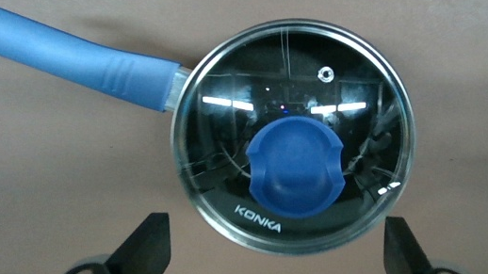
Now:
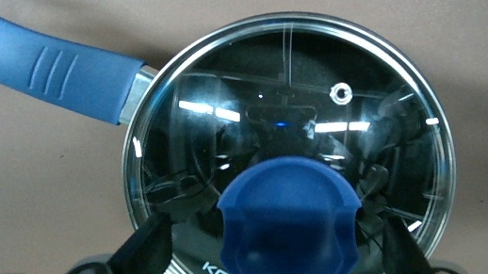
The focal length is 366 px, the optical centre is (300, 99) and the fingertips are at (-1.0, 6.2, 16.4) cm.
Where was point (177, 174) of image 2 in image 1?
[208, 154]
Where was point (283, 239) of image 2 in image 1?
[291, 175]
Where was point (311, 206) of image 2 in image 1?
[309, 150]
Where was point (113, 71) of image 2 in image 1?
[159, 71]
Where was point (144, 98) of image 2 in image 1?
[184, 90]
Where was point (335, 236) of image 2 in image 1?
[328, 170]
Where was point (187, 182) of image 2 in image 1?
[217, 158]
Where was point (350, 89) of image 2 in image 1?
[332, 71]
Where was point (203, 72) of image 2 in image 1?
[222, 70]
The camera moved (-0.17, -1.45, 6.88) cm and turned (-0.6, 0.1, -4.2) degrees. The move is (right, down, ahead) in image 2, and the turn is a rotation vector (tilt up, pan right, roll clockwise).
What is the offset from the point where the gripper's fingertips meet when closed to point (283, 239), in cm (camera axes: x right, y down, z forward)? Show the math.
In image 1: (291, 175)
Lens distortion: small
Corrected for the turn = (291, 175) rotated by (0.6, -0.1, 4.2) degrees = (285, 170)
Parallax in y = 170 − 239 = -69 px
Pixels from centre = 170 − 99 = 71 px
Depth = (focal length × move down − pixels from centre × move ahead) ÷ parallax = (366 × (-1.45) − 71 × 6.88) ÷ (-69) = (-530.7 − 488.48) ÷ (-69) = -1019.18 ÷ (-69) = 14.8 cm
Right of the camera = (x − centre x) × depth ÷ focal length = (283 − 300) × 14.8 ÷ 366 = -0.7 cm
Down from the camera = (y − centre y) × depth ÷ focal length = (239 − 99) × 14.8 ÷ 366 = 5.7 cm
Offset = (right, down, depth) − fingertips = (-0.7, 5.7, 14.8) − (-1.0, 6.2, 16.4) = (0.3, -0.5, -1.6) cm
Is that point where the fingertips would close? yes
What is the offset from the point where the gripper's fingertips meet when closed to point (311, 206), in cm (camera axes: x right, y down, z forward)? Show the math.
In image 1: (309, 150)
Lens distortion: small
Corrected for the turn = (309, 150) rotated by (0.6, -0.1, 4.2) degrees = (305, 147)
Parallax in y = 147 − 206 = -59 px
Pixels from centre = 147 − 99 = 48 px
Depth = (focal length × move down − pixels from centre × move ahead) ÷ parallax = (366 × (-1.45) − 48 × 6.88) ÷ (-59) = (-530.7 − 330.24) ÷ (-59) = -860.94 ÷ (-59) = 14.6 cm
Right of the camera = (x − centre x) × depth ÷ focal length = (311 − 300) × 14.6 ÷ 366 = 0.4 cm
Down from the camera = (y − centre y) × depth ÷ focal length = (206 − 99) × 14.6 ÷ 366 = 4.3 cm
Offset = (right, down, depth) − fingertips = (0.4, 4.3, 14.6) − (-1.0, 6.2, 16.4) = (1.4, -1.9, -1.8) cm
Is that point where the fingertips would close? no
